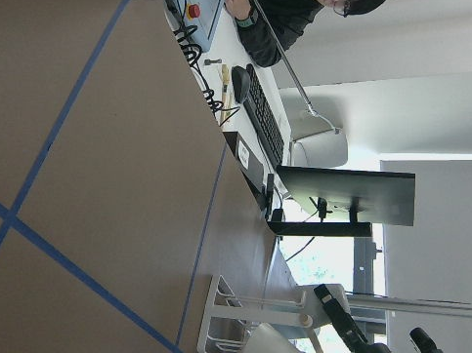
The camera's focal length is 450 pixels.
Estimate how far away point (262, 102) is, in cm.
148.3
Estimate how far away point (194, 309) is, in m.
0.743
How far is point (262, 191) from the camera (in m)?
1.337
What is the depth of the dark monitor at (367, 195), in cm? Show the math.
True span ≈ 31.0 cm
Endpoints: (289, 191), (414, 199)
Span in the image = √((414 − 289)² + (199 − 191)²) = 125 px
Depth = focal length × true span ÷ span in the image = 450 × 31.0 ÷ 125 = 111.6 cm
